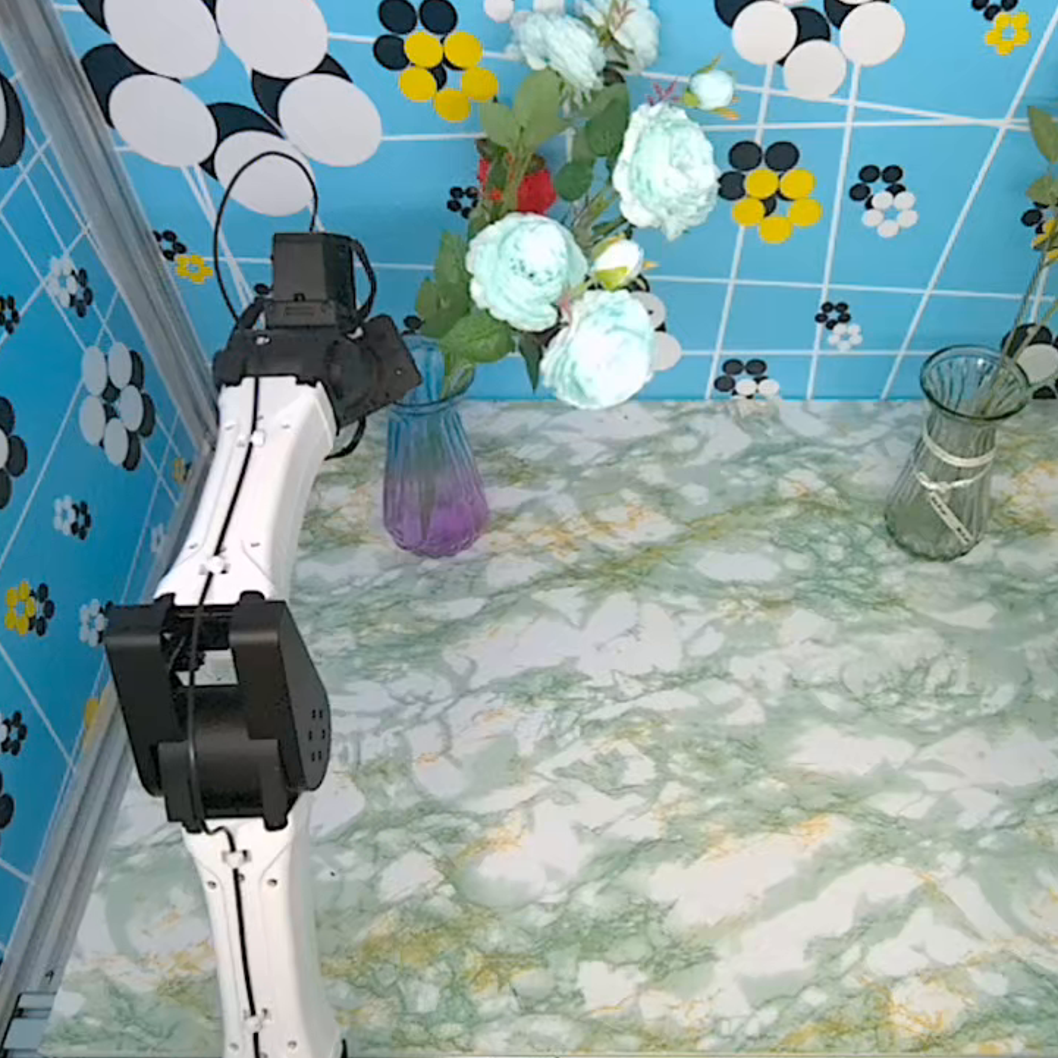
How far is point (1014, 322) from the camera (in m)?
1.166
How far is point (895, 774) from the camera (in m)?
0.956
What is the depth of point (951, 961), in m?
0.857
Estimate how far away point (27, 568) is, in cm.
92.8
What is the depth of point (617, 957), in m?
0.857
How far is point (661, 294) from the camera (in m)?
1.147
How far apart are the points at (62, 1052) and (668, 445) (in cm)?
78.1
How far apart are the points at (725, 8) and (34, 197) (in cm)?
62.0
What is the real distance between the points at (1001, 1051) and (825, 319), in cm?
71.6
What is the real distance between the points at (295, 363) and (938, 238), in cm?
68.2
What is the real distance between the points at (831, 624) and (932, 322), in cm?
35.6
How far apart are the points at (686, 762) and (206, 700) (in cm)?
46.8
